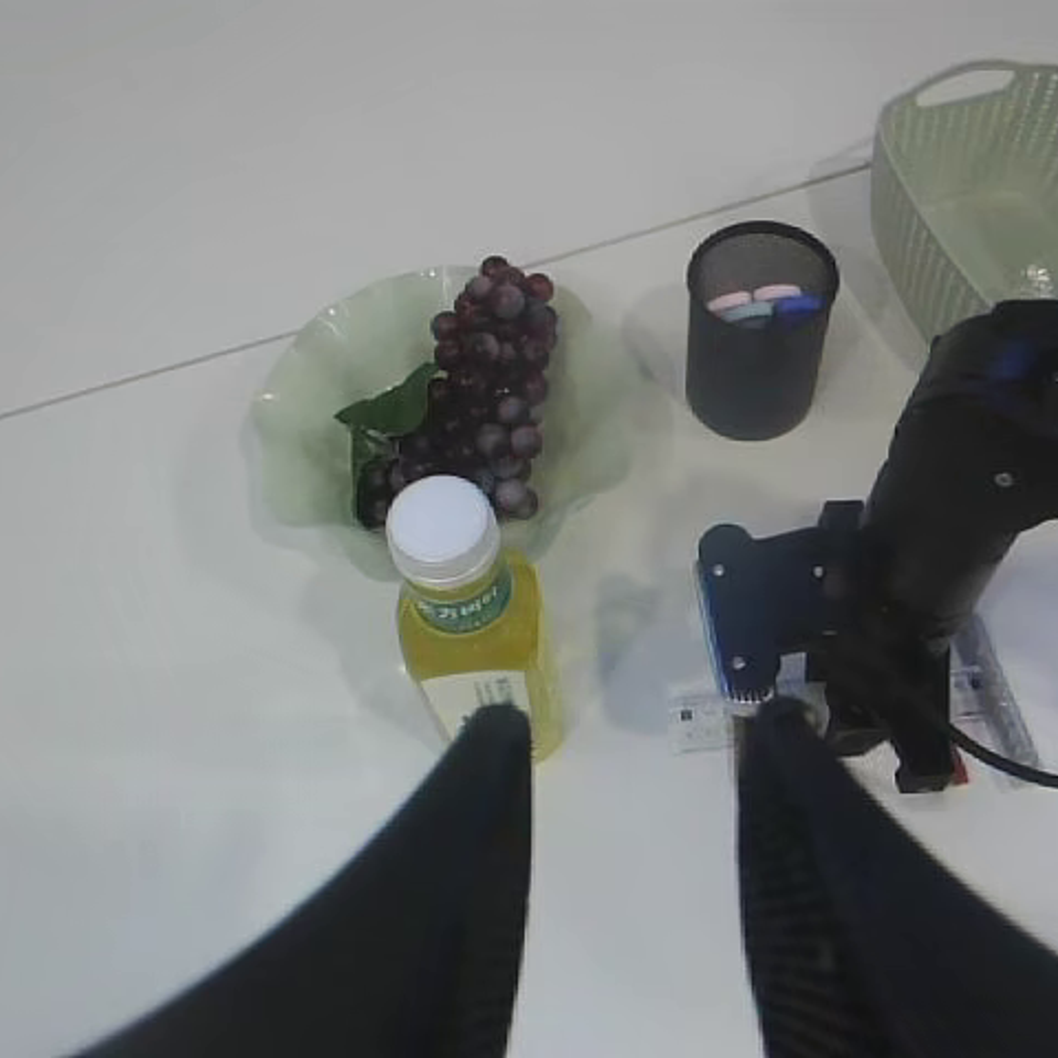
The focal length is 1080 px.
depth to the pale green basket at pixel (1054, 190) = 74 centimetres.
depth to the bottle at pixel (463, 629) = 43 centimetres.
depth to the grapes at pixel (479, 386) = 60 centimetres.
depth to the black pen holder at pixel (765, 329) = 57 centimetres.
the black pen holder at pixel (765, 329) longest visible dimension = 13 centimetres.
the black pen holder at pixel (765, 329) breadth = 7 centimetres.
